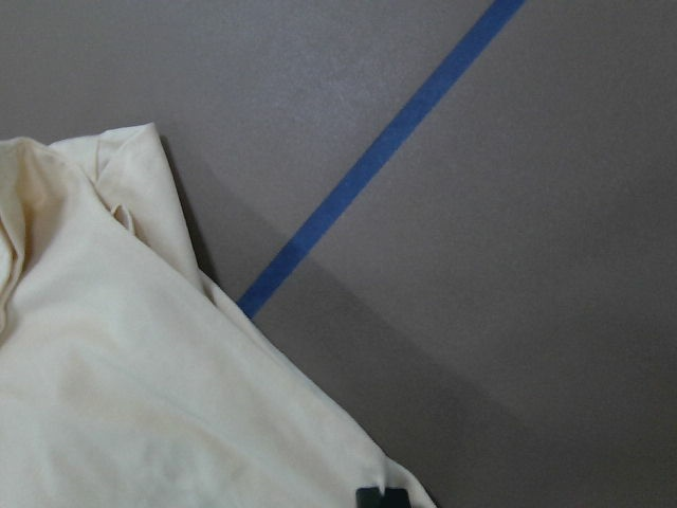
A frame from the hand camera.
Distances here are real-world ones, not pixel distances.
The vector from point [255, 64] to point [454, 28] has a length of 9.0cm.
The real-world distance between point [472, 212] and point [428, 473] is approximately 9.6cm.
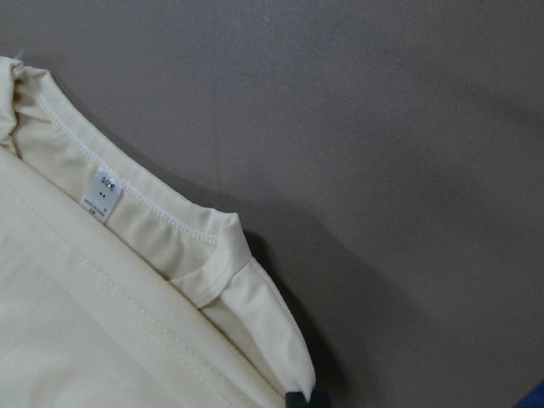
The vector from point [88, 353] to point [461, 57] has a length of 22.8cm.
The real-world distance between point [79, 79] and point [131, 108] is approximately 4.0cm.
